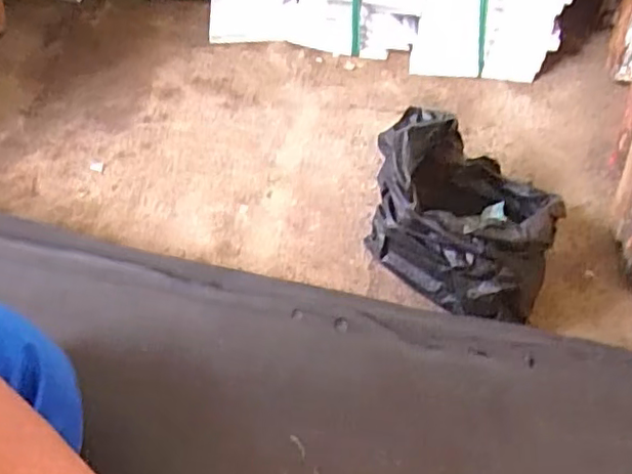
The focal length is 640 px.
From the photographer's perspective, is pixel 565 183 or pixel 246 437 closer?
pixel 246 437

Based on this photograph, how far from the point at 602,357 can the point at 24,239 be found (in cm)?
48.8

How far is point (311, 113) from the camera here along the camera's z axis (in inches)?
29.52

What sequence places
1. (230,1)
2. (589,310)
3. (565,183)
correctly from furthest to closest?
1. (230,1)
2. (565,183)
3. (589,310)

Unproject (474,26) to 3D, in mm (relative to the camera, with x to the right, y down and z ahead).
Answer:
(184, -244, 729)

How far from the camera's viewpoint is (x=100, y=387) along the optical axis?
494 millimetres

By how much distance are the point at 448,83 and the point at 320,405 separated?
44.7cm

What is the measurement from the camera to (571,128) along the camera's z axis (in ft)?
2.358

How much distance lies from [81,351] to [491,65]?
0.547 meters

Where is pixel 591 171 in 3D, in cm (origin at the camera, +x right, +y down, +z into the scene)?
(29.8, -7.1, 68.1)

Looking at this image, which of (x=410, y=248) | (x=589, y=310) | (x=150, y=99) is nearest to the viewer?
(x=410, y=248)

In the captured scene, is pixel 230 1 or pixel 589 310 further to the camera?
pixel 230 1

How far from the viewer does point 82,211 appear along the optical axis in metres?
0.672

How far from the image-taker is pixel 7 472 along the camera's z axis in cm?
28.7

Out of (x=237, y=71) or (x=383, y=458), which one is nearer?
(x=383, y=458)

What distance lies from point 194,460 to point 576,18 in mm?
632

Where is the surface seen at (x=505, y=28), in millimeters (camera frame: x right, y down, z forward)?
(218, -241, 725)

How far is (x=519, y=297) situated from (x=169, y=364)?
295 mm

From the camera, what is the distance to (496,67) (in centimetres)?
75.3

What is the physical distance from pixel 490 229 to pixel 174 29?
52.8 cm

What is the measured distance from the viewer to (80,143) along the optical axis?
2.370ft

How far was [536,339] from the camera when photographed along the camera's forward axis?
0.493m

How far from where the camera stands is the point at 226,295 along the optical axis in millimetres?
528
